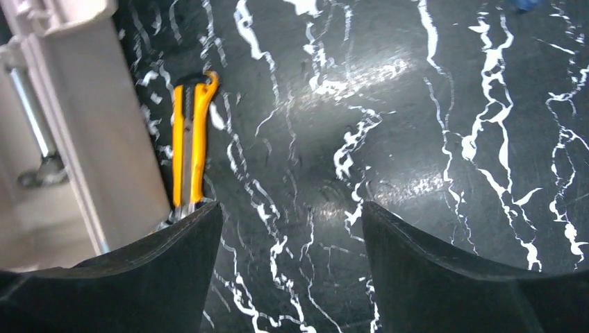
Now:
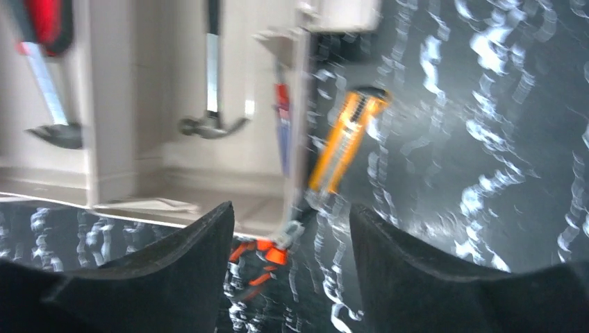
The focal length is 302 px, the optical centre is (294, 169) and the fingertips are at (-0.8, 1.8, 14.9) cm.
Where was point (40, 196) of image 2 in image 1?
out of view
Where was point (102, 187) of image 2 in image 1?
out of view
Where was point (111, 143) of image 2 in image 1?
out of view
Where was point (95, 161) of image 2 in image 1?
out of view
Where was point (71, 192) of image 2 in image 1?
out of view
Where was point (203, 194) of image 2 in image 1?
[81, 245]
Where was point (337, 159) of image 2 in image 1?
[189, 163]
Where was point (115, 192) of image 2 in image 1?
out of view
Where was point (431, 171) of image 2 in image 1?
[290, 143]
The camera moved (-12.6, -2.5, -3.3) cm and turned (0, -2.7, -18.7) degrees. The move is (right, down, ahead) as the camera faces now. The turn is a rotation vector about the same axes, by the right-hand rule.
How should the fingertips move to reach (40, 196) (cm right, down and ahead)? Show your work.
Match in image 1: out of view, so can't triangulate
Depth ≈ 23.5 cm
Right of the camera ≈ -20.1 cm
Down from the camera ≈ 2.1 cm
From the fingertips = (right, down, depth) - fingertips = (-20.1, 2.1, 23.5) - (-0.8, 1.8, 14.9) = (-19.3, 0.3, 8.6) cm
Is that point where the fingertips would close? no
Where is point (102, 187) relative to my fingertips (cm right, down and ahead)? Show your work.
Match in image 1: out of view, so can't triangulate
Depth ≈ 22.8 cm
Right of the camera ≈ -14.7 cm
Down from the camera ≈ 1.4 cm
From the fingertips = (right, down, depth) - fingertips = (-14.7, 1.4, 22.8) - (-0.8, 1.8, 14.9) = (-13.9, -0.4, 7.9) cm
Is that point where the fingertips would close? no
